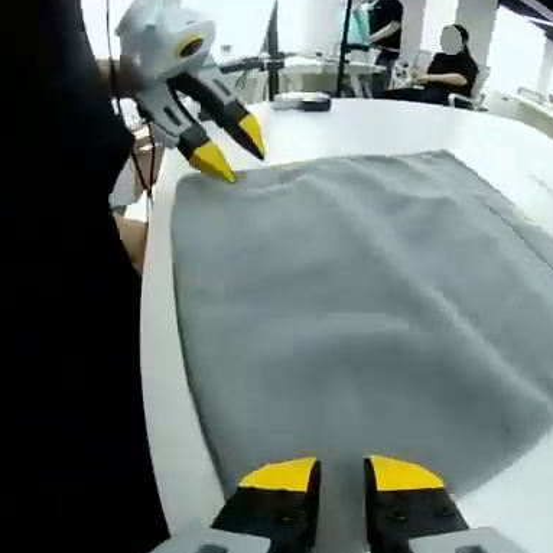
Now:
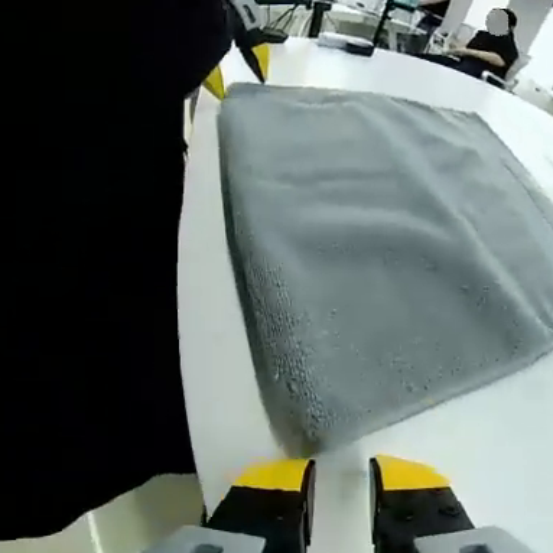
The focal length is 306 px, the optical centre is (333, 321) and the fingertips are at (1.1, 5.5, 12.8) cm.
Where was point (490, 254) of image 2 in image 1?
[476, 334]
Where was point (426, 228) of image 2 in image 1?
[400, 325]
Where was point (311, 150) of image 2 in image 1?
[265, 248]
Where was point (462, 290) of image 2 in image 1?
[446, 390]
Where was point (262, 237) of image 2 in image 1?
[215, 372]
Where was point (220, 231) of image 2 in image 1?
[177, 365]
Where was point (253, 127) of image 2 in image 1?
[202, 231]
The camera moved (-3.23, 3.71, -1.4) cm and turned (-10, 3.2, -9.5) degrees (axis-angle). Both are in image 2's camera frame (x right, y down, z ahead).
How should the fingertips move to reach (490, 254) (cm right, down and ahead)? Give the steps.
Same point in image 1: (476, 334)
Lens distortion: too large to triangulate
Estimated depth ≈ 20.1 cm
Right of the camera ≈ 11.5 cm
Down from the camera ≈ -4.9 cm
From the fingertips = (right, down, depth) - fingertips = (11.5, -4.9, 20.1) - (1.1, 5.5, 12.8) = (10.4, -10.4, 7.3) cm
Between the fingers? no
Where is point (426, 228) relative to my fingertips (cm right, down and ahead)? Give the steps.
Same point in image 1: (400, 325)
Lens distortion: too large to triangulate
Estimated depth ≈ 19.6 cm
Right of the camera ≈ 6.4 cm
Down from the camera ≈ -6.3 cm
From the fingertips = (right, down, depth) - fingertips = (6.4, -6.3, 19.6) - (1.1, 5.5, 12.8) = (5.3, -11.8, 6.8) cm
Between the fingers? no
